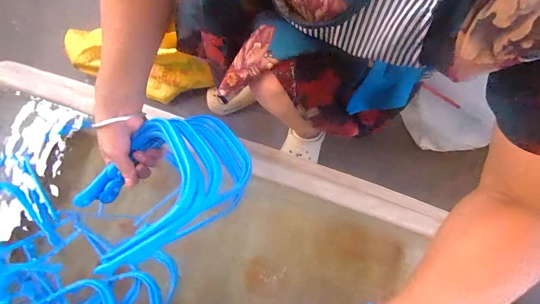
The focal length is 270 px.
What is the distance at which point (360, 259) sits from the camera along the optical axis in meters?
0.646

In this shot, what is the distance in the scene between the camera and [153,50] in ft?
1.291

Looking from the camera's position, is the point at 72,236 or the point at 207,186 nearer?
the point at 207,186

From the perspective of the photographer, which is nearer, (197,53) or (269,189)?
(197,53)

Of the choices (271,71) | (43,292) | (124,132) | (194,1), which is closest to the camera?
(271,71)

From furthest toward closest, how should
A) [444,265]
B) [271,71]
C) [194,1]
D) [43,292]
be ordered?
[43,292]
[194,1]
[271,71]
[444,265]

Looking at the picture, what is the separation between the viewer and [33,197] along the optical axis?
0.509 m

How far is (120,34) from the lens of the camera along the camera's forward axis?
353 millimetres

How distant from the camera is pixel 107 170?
1.308ft

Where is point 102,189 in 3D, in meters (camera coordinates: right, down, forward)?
(-0.257, 0.057, 0.413)

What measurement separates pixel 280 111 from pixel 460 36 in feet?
0.771

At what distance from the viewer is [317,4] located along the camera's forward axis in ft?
0.849

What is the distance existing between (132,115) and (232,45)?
0.574 feet

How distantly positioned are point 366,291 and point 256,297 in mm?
247

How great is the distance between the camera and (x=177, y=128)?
0.388 metres

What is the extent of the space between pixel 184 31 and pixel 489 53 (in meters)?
0.343

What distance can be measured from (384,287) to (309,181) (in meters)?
0.289

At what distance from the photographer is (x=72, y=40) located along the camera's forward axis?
0.786 m

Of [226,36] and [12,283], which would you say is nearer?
[226,36]

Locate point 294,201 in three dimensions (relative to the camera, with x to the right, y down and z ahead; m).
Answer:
(0.064, 0.131, 0.710)

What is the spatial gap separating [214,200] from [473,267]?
0.290 m

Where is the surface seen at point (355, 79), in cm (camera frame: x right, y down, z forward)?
(12.0, -10.2, 37.9)

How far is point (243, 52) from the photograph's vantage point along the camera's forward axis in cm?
33.0
